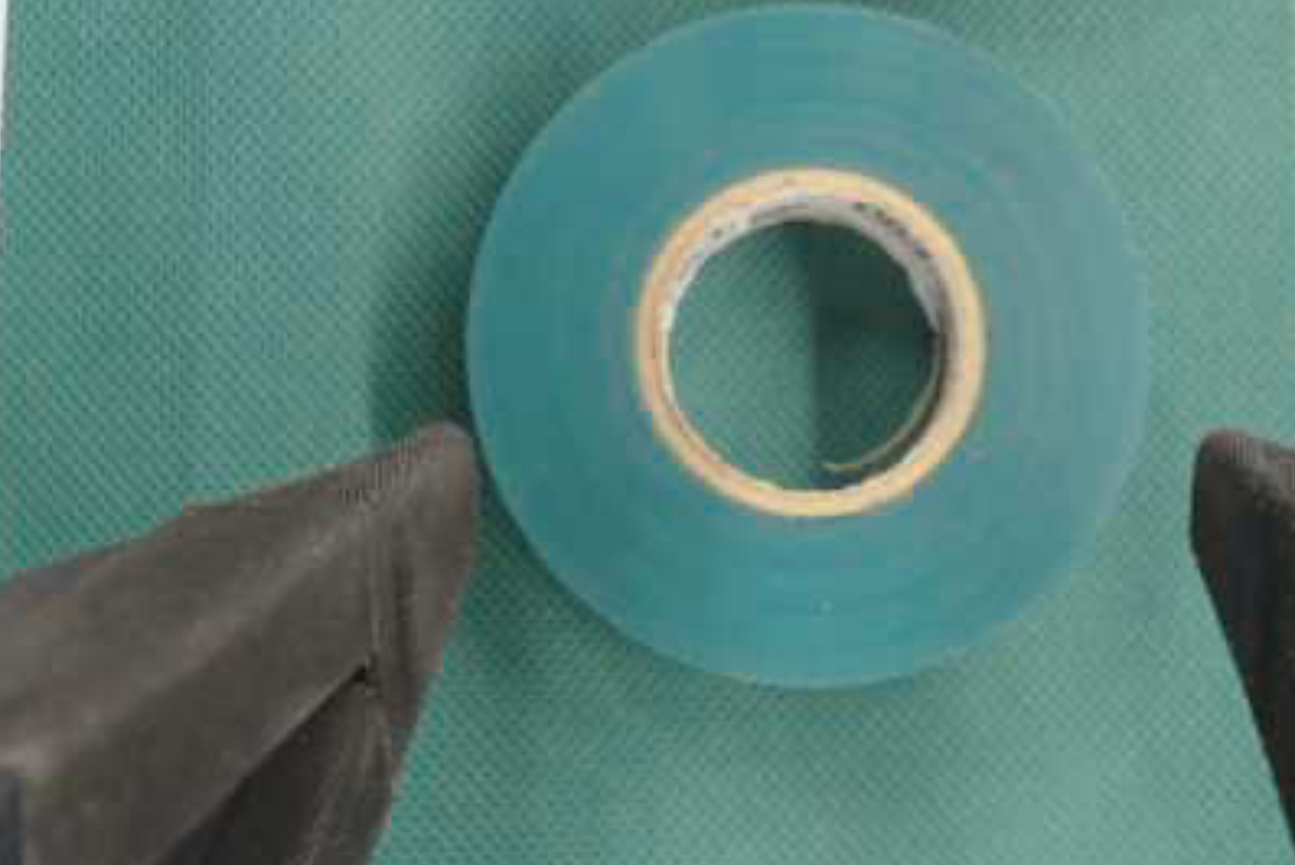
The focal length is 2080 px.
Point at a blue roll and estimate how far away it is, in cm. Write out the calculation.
Location: (856, 119)
Edge pixels: (568, 585), (1048, 105)
Size in the image = sqrt((1048 - 568)**2 + (585 - 105)**2) = 679 px
Physical size ~ 7.2 cm
Distance from the camera = focal length * physical size / size in the image = 2080 * 7.2 / 679 = 22.1 cm
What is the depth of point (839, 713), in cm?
23.1
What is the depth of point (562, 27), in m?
0.237
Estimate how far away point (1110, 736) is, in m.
0.232
